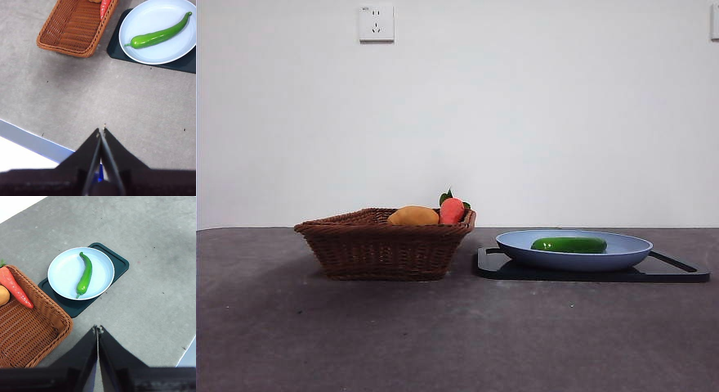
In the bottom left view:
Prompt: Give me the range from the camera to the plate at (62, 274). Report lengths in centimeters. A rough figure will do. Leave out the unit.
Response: 58

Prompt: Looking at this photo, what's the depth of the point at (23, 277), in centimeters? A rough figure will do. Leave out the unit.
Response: 51

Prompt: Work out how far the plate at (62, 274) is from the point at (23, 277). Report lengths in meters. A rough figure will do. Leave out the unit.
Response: 0.12

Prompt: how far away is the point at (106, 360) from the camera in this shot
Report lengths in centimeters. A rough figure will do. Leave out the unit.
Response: 9

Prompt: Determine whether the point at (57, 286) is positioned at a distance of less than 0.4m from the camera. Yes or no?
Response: no

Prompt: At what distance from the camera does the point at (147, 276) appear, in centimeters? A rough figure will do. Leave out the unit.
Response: 58

